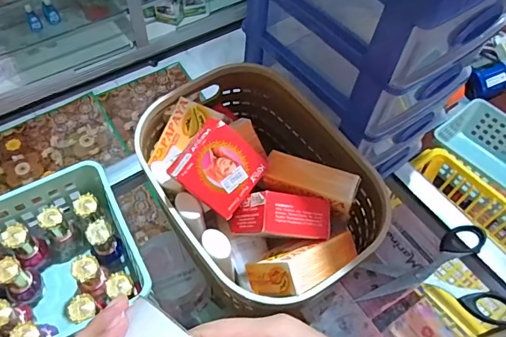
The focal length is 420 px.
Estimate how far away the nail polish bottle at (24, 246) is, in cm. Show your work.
Opposite edges: (6, 227), (44, 264)
Physical size: about 4.8 cm
Apparent size = sqrt((44 - 6)^2 + (264 - 227)^2) = 53 px
Distance = focal length * physical size / apparent size = 420 * 4.8 / 53 = 38.0 cm
